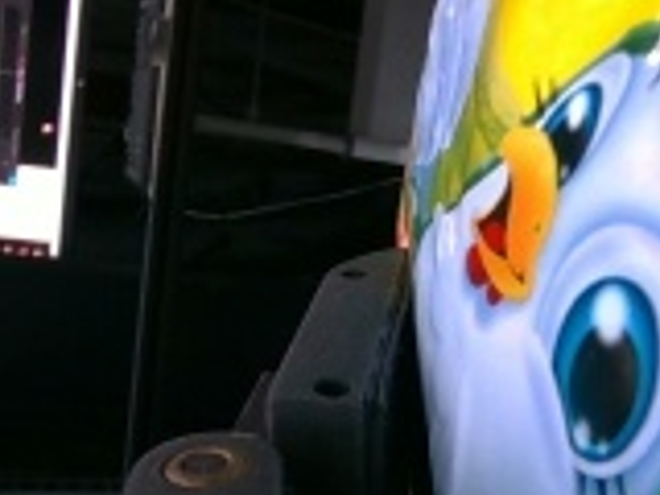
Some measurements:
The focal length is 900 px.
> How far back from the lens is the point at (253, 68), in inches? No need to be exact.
78
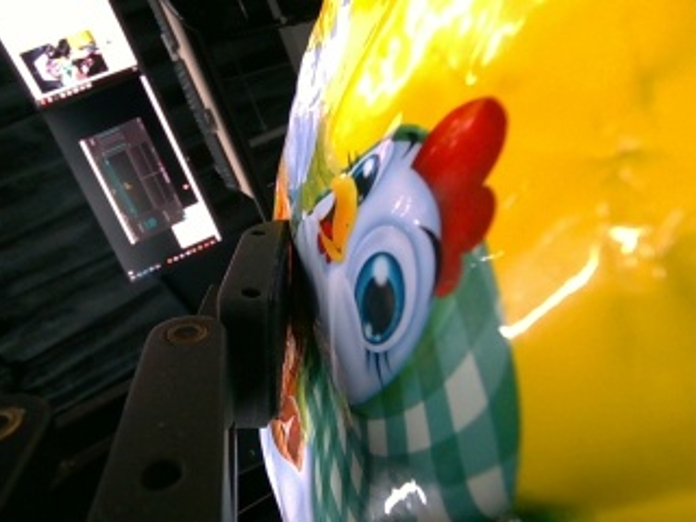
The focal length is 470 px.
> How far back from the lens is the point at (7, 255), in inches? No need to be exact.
75
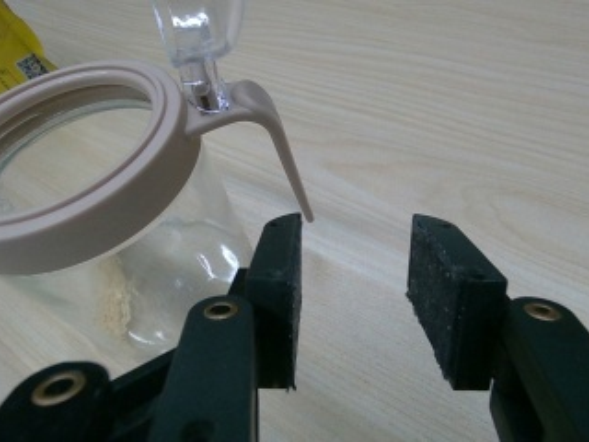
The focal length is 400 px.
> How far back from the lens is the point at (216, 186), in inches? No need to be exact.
9
